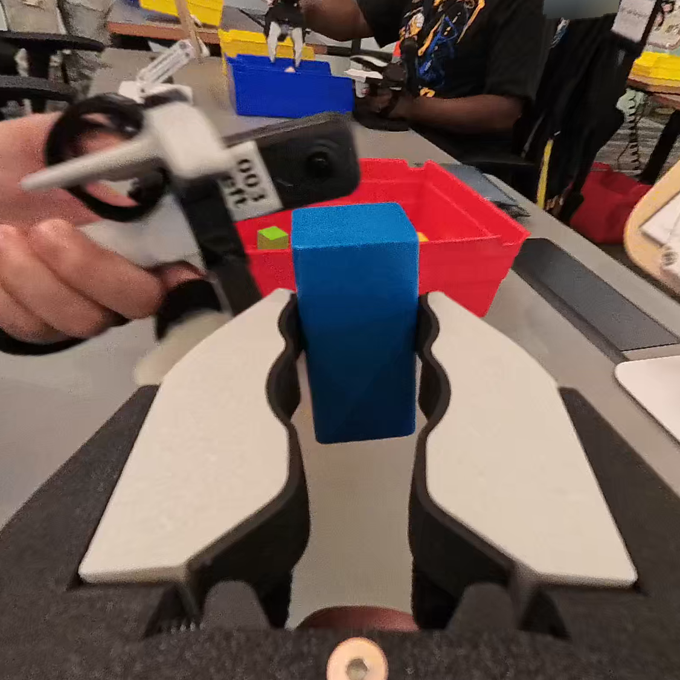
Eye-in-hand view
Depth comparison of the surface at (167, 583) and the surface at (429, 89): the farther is the surface at (429, 89).
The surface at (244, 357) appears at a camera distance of ten centimetres.
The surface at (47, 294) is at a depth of twenty centimetres.
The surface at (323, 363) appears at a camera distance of twelve centimetres.
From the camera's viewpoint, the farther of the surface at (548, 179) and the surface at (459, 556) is the surface at (548, 179).
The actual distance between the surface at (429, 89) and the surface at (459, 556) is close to one hundred forty-two centimetres.
